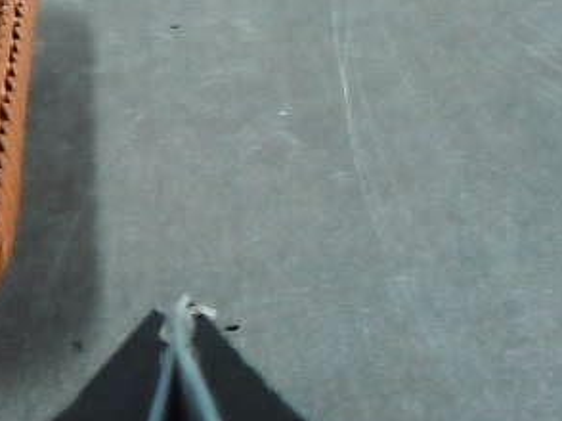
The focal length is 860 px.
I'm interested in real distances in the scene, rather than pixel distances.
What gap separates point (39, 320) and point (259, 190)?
0.111 meters

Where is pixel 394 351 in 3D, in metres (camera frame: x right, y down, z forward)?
(0.037, 0.046, 0.293)

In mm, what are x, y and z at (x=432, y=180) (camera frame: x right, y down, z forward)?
(63, -13, 371)

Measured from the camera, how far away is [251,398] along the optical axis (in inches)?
3.91

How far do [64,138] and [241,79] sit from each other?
100 mm

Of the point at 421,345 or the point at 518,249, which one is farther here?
the point at 518,249

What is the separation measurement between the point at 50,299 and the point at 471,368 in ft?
0.473

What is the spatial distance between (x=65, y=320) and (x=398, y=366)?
11.3 centimetres

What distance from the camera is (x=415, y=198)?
361 millimetres

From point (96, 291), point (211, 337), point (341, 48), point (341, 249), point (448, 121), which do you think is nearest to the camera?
point (211, 337)

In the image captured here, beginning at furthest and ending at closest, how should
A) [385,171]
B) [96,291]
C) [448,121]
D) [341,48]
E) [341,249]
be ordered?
[341,48] → [448,121] → [385,171] → [341,249] → [96,291]

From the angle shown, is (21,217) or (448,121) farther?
(448,121)

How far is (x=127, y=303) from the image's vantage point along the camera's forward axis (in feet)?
0.996

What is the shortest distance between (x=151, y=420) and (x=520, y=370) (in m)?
0.218

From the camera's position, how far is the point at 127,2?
19.90 inches

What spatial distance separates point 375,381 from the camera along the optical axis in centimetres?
28.2

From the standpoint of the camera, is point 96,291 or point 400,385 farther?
point 96,291

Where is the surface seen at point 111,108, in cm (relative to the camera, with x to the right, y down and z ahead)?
(-8.1, -4.9, 40.8)

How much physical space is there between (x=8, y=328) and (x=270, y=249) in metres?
0.101

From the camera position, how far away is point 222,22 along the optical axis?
19.17 inches

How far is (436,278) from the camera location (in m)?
0.322

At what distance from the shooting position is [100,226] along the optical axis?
336 mm

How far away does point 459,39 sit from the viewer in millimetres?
475
